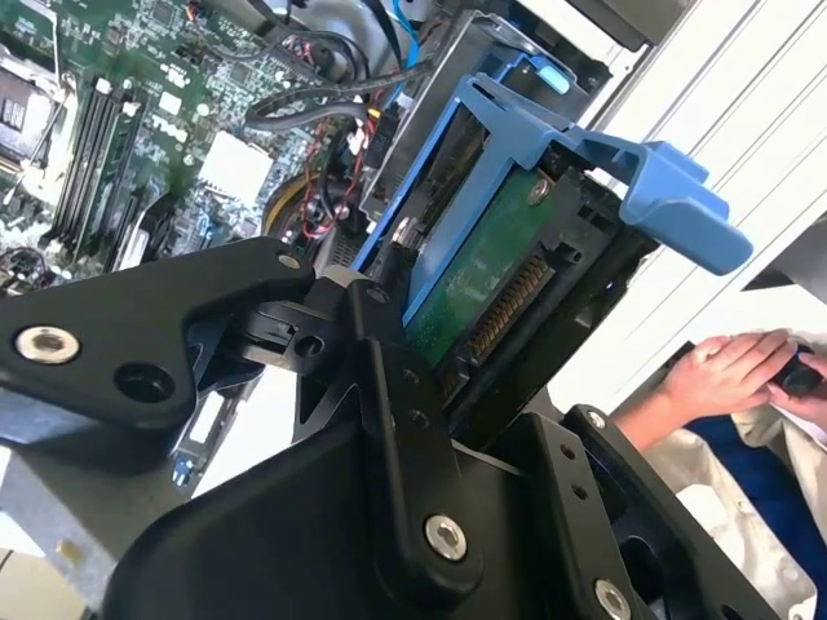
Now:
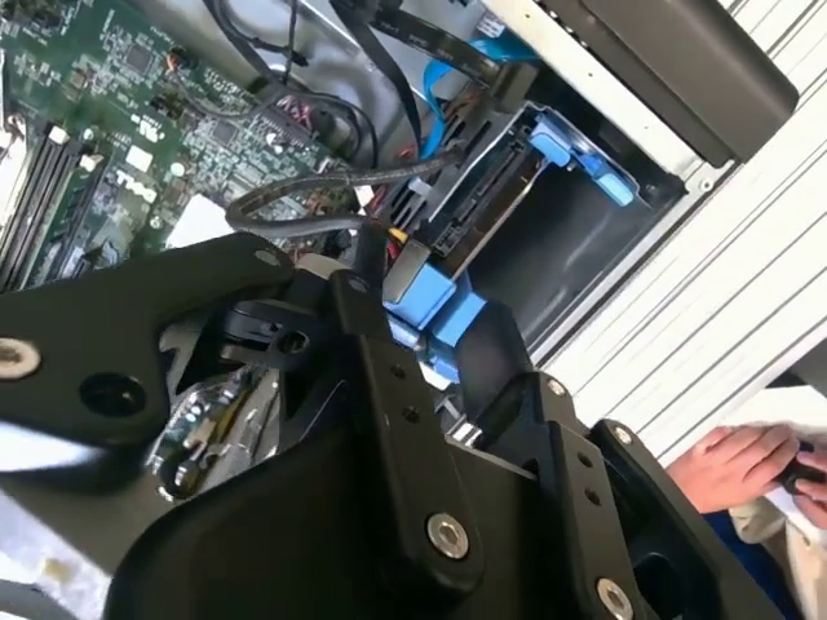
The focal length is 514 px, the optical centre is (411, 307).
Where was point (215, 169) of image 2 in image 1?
[234, 108]
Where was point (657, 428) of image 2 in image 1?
[648, 330]
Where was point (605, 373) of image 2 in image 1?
hidden
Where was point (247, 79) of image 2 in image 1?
[255, 24]
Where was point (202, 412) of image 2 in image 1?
hidden
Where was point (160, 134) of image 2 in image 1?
[186, 80]
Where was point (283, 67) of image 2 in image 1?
[285, 10]
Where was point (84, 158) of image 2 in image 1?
[126, 104]
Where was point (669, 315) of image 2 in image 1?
hidden
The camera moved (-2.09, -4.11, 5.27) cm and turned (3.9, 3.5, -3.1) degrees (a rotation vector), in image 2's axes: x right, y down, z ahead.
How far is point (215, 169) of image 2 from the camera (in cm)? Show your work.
Match in image 1: (234, 108)
Lens distortion: small
Without the rotation = (234, 108) rotated by (-3.9, -3.5, 3.1) degrees = (213, 133)
Disparity in y = 133 - 169 = -36 px
Pixels from centre = 133 - 307 = -174 px
Depth = (focal length × move down - pixels from centre × move ahead) / disparity = (514 × (-4.11) - (-174) × 5.27) / (-36) = (-2112.54 - (-916.98)) / (-36) = -1195.56 / (-36) = 33.2 cm
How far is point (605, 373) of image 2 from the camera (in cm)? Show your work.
Match in image 1: hidden, so can't triangulate
Depth by eye ≈ 42.4 cm
